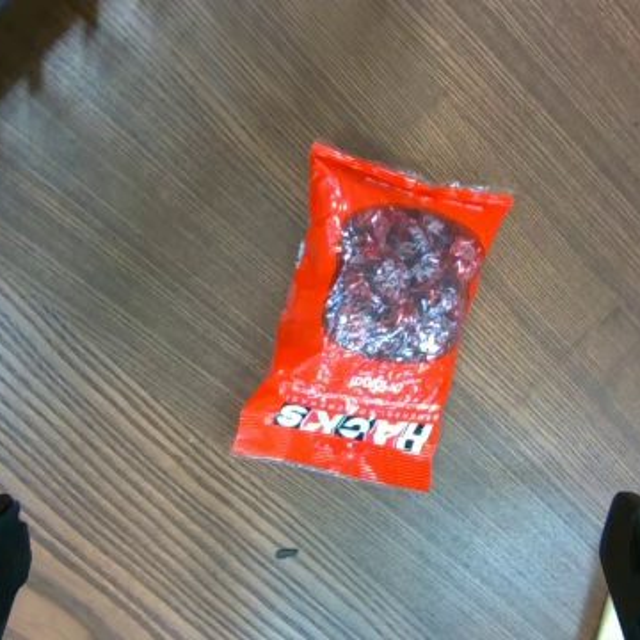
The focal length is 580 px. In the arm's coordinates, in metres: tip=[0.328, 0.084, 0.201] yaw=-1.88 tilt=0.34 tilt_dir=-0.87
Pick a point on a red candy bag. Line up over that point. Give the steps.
Red candy bag: at (340, 416)
Where the gripper would land: (239, 318)
Offset right in the picture ≈ 0.050 m
Offset up in the picture ≈ -0.049 m
Picture right, in the arm's axes = (cos(yaw), sin(yaw)) = (cos(-1.88), sin(-1.88)) = (-0.304, -0.953)
Picture up, in the arm's axes = (-sin(yaw), cos(yaw)) = (0.953, -0.304)
Move = offset right · picture right + offset up · picture up = 0.050 · (-0.304, -0.953) + (-0.049) · (0.953, -0.304) = (-0.062, -0.033) m
Target = tip + move = (0.328, 0.084) + (-0.062, -0.033) = (0.266, 0.051) m
Distance to move = √((-0.062)² + (-0.033)²) = 0.070 m
Lined up before moving (within 0.02 m)? 0.070 ≥ 0.02, so no
